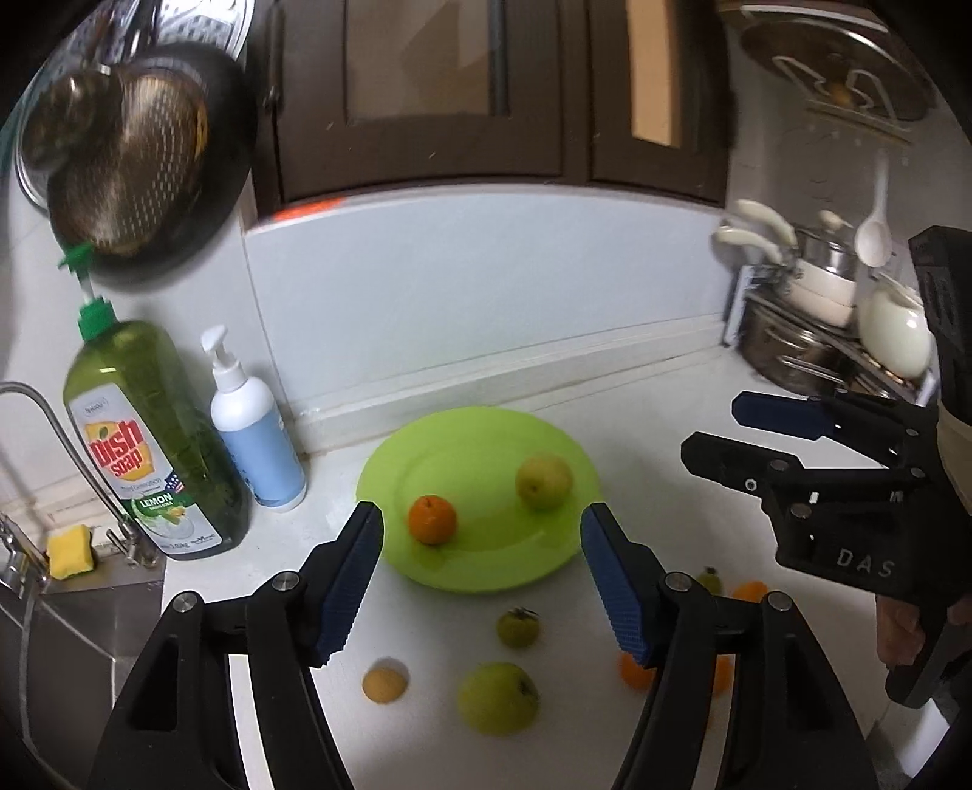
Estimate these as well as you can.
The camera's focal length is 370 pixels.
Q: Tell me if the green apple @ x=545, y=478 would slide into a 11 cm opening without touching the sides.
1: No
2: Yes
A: 2
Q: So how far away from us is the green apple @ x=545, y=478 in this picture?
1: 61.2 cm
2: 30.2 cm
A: 2
